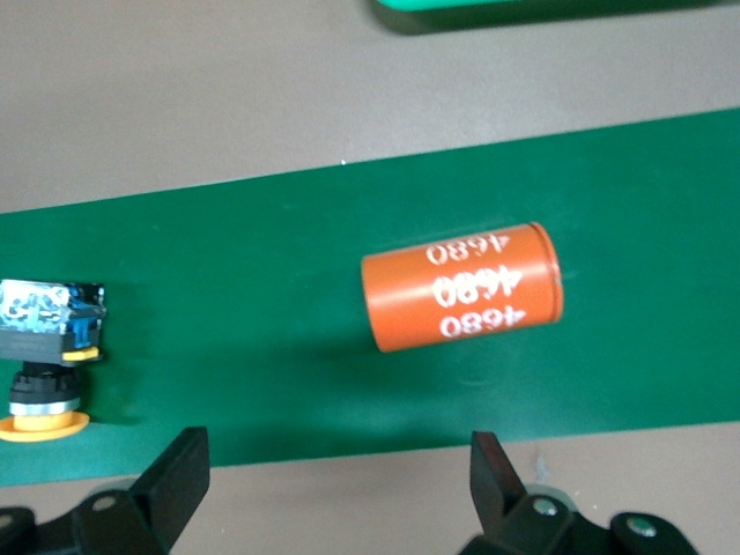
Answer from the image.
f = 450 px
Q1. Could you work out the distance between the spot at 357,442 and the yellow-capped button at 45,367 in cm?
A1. It comes to 16.0 cm.

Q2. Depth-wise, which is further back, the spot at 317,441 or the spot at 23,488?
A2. It would be the spot at 23,488.

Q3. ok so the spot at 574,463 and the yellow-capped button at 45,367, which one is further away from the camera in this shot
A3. The spot at 574,463, it's more distant.

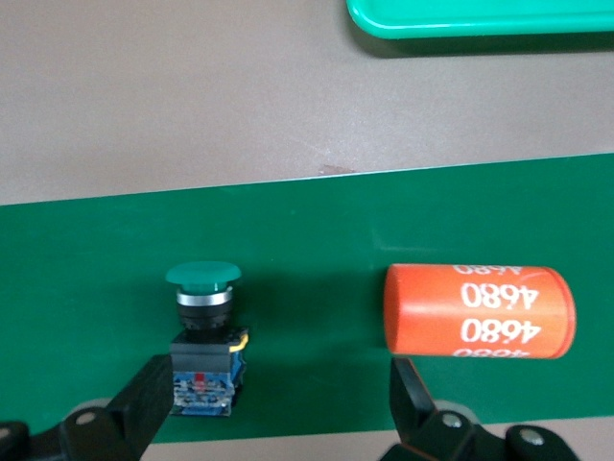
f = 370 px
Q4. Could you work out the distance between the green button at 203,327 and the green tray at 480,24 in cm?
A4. It comes to 25.7 cm.

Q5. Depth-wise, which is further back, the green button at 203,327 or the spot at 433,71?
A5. It would be the spot at 433,71.

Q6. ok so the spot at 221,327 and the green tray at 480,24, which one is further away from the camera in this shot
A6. The green tray at 480,24, it's more distant.

